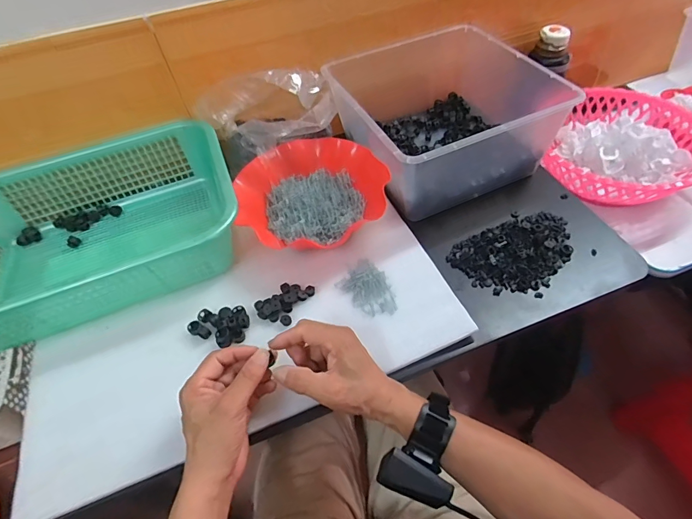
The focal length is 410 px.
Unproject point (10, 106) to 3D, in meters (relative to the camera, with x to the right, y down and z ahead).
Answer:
(-0.519, -0.238, 0.661)

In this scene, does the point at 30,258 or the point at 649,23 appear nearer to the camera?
the point at 30,258

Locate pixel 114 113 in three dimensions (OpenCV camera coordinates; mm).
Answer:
(-382, -243, 696)

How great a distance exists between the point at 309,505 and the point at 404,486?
145 mm

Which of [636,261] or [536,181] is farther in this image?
[536,181]

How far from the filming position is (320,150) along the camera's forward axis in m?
0.65

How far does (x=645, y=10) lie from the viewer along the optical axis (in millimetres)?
873

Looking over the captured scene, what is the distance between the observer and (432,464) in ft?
1.29

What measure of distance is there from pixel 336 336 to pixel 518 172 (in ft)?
1.41

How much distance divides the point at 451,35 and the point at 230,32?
1.260 ft

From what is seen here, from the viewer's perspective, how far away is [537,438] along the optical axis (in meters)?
1.45

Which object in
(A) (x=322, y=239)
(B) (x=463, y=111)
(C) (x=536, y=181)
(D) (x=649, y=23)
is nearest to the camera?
(A) (x=322, y=239)

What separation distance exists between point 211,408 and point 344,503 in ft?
0.77

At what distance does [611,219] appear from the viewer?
2.337 feet

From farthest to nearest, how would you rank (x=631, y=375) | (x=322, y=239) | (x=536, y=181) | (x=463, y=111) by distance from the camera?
(x=631, y=375) > (x=463, y=111) > (x=536, y=181) > (x=322, y=239)

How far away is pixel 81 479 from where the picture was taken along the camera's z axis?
435 mm

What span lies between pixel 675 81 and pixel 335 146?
1.00 metres

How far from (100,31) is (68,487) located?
1.882ft

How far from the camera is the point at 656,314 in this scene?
1236 mm

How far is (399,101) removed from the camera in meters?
0.86

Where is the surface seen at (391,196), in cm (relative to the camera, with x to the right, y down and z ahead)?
(7.3, -9.8, 63.3)

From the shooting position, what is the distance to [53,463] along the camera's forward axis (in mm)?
446

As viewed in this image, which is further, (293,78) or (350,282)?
(293,78)
